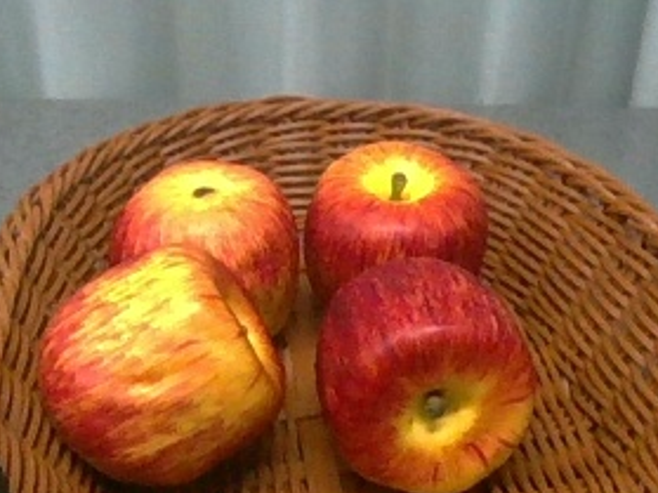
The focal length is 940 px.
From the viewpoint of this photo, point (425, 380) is 10.4 in away.
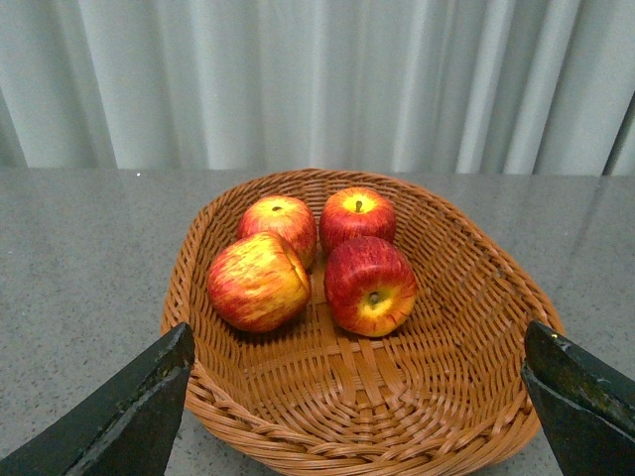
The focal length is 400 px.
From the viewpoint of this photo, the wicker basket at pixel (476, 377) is 10.0 in away.
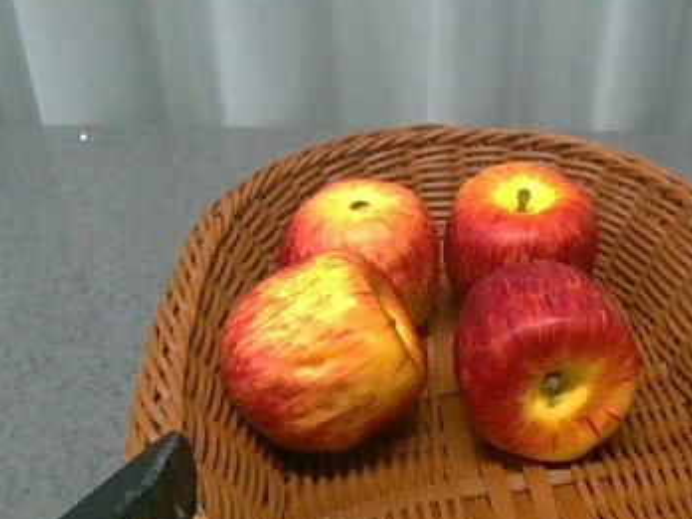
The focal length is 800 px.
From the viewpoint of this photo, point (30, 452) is 12.7 in away.
